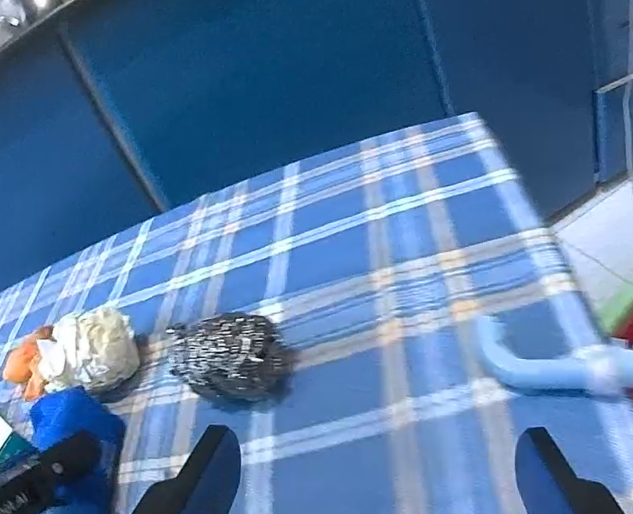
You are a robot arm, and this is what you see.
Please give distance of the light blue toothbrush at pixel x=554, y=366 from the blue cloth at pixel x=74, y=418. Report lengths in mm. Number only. 243
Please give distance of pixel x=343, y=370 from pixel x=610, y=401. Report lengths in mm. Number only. 123
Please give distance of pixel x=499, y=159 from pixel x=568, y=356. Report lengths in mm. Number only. 173
